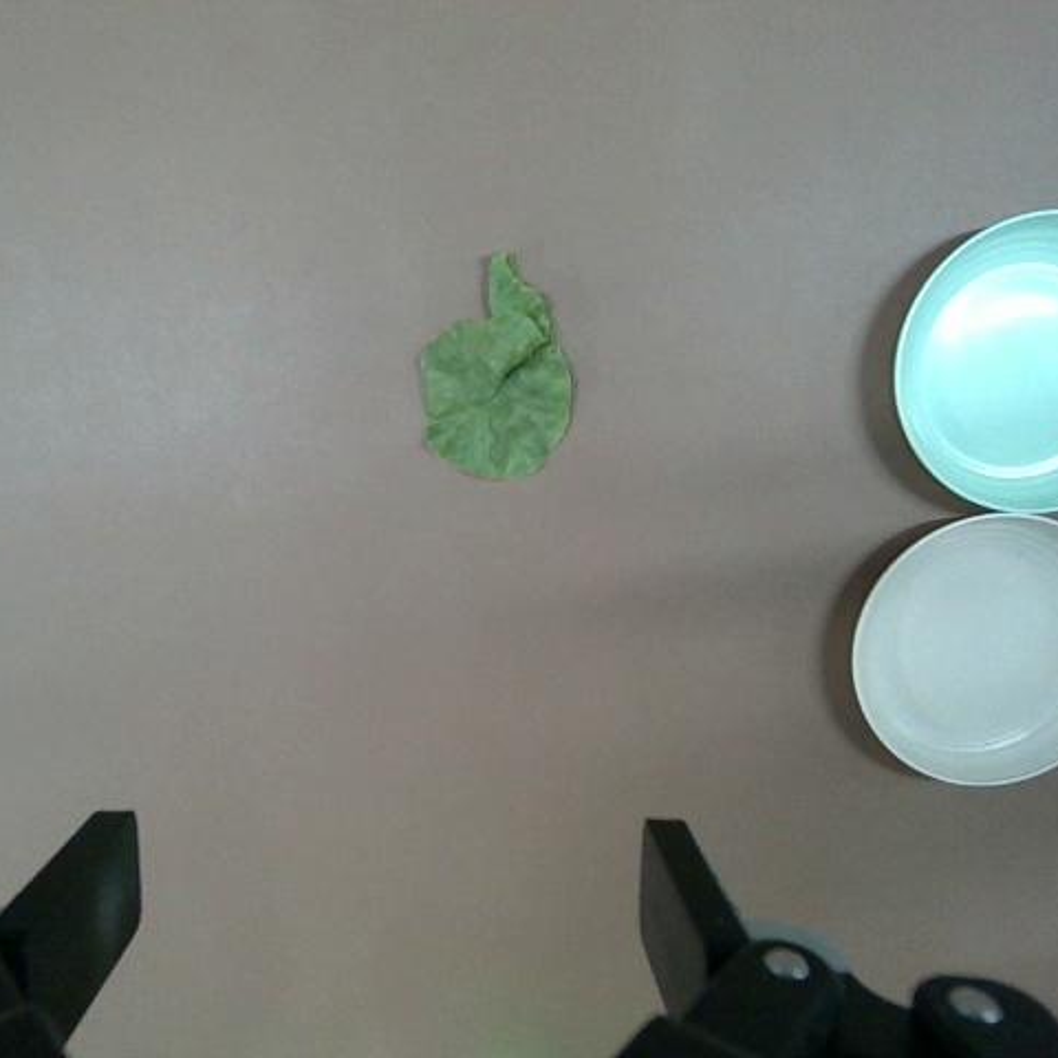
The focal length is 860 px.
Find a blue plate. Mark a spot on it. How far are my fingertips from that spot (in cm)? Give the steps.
Where the fingertips would meet: pixel (391, 861), depth ≈ 16.4 cm
Blue plate: pixel (1019, 369), depth ≈ 58.0 cm
Ahead = object depth - fingertip depth = 58.0 - 16.4 = 41.6 cm
Right of the fingertips ≈ 40.3 cm
Down from the fingertips ≈ -17.8 cm
Total distance = √(ahead² + right² + down²) = √(41.6² + 40.3² + (-17.8)²) = 60.6 cm
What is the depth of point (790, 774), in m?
0.635
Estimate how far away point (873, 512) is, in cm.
60.4
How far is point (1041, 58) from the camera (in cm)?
55.7
